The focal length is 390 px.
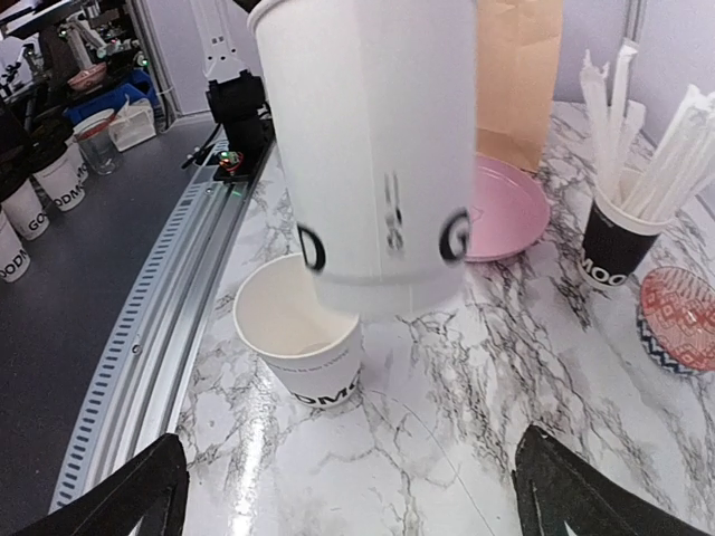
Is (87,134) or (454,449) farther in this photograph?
(87,134)

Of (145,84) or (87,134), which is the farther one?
(145,84)

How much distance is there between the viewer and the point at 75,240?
1.715 feet

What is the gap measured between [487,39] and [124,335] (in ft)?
1.822

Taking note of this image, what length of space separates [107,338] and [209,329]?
0.448 feet

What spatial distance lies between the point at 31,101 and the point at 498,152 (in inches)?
142.15

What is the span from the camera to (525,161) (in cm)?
49.5

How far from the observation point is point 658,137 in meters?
0.558

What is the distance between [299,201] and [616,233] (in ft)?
1.047

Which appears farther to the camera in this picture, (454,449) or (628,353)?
(628,353)

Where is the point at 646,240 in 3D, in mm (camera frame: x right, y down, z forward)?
(273, -23, 281)

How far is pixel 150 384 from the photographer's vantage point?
33.6cm

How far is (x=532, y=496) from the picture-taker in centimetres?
8.2

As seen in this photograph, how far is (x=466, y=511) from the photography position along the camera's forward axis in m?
0.234

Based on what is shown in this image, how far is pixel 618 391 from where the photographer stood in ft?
0.901

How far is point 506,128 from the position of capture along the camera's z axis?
18.65 inches

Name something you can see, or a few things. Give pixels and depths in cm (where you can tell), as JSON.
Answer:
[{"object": "single cup", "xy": [299, 336]}, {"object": "red patterned dish", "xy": [676, 318], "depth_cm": 29.6}]

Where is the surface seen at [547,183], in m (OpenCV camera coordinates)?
(0.279, -0.114, 0.483)
